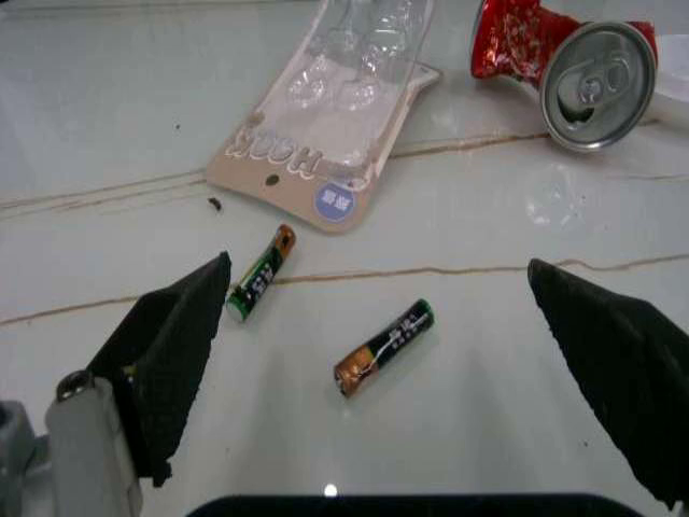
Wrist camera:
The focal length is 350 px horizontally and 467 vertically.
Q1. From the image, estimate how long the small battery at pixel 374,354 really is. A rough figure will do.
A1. roughly 41 mm

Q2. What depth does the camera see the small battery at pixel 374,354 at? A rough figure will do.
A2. roughly 123 mm

